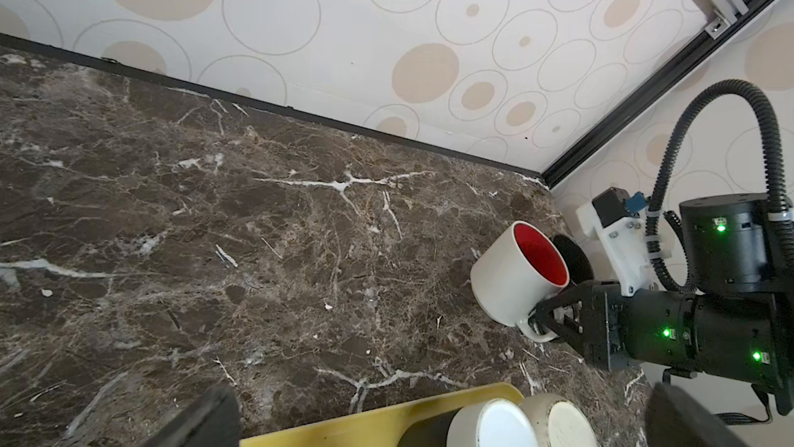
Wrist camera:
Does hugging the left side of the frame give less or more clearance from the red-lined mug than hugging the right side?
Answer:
more
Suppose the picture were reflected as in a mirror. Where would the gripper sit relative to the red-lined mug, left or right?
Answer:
right
